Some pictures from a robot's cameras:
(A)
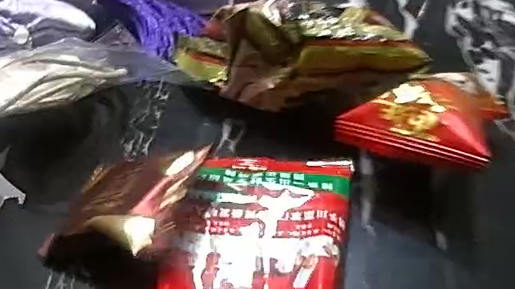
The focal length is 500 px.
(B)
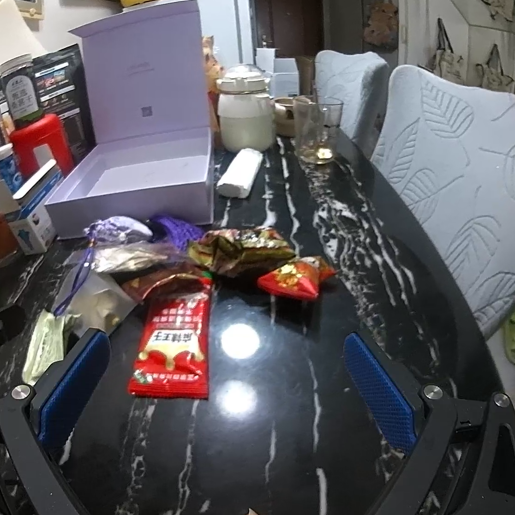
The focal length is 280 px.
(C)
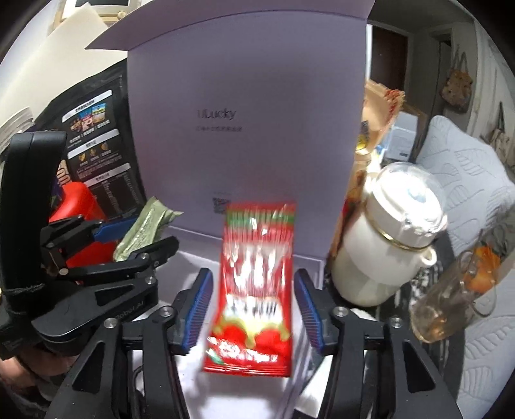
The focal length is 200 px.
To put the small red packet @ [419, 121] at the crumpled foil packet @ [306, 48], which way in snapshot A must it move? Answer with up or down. up
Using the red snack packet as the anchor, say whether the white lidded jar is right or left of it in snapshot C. right
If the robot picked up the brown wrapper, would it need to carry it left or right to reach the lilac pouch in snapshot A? left
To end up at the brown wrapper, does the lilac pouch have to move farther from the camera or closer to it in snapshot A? closer
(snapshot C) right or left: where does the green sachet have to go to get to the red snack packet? right
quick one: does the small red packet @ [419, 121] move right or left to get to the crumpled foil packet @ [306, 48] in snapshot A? left
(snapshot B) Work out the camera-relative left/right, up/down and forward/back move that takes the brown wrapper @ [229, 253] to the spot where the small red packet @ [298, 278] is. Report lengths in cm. 5.4 centimetres right, then 1.9 centimetres down, then 3.2 centimetres back
